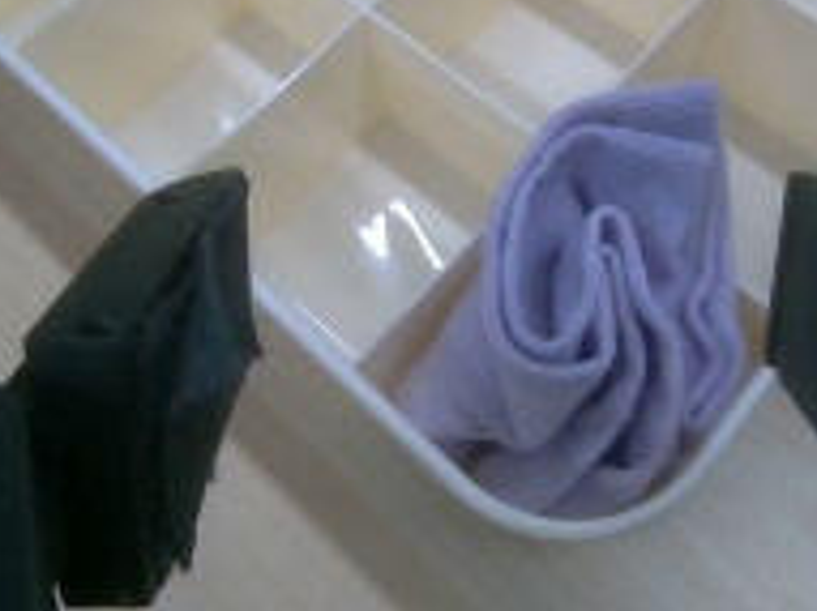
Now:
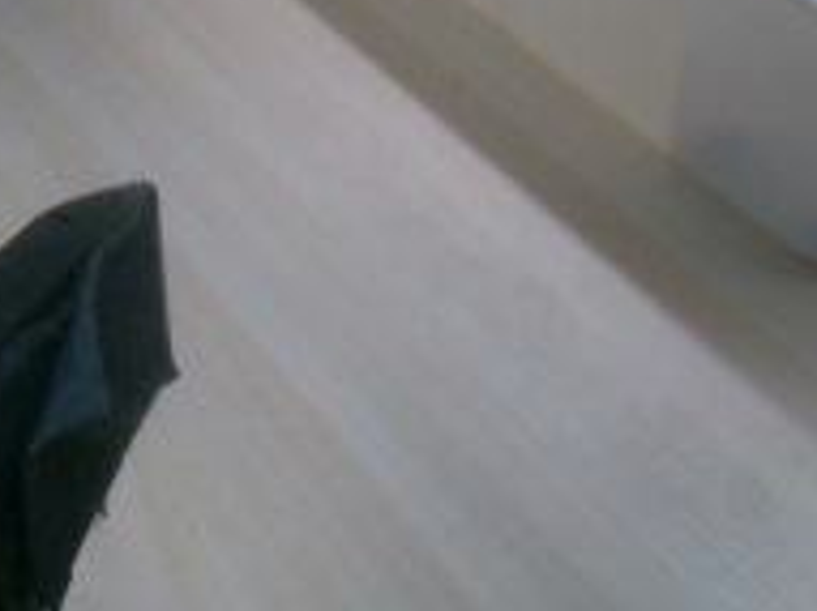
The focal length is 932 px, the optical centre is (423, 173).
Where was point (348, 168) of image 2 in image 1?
hidden
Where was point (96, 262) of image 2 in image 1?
on the gripper
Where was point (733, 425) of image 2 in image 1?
out of view
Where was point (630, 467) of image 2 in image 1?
out of view
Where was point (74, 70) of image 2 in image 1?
out of view
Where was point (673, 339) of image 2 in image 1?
out of view
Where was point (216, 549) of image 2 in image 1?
out of view
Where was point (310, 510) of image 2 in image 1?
out of view
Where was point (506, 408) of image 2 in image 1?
out of view
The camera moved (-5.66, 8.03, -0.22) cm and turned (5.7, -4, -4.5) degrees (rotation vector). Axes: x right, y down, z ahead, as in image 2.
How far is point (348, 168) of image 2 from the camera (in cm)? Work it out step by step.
In image 1: hidden, so can't triangulate
Depth ≈ 22.4 cm
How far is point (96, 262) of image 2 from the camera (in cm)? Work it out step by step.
In image 1: it moves with the camera, so can't triangulate
Depth ≈ 8.2 cm
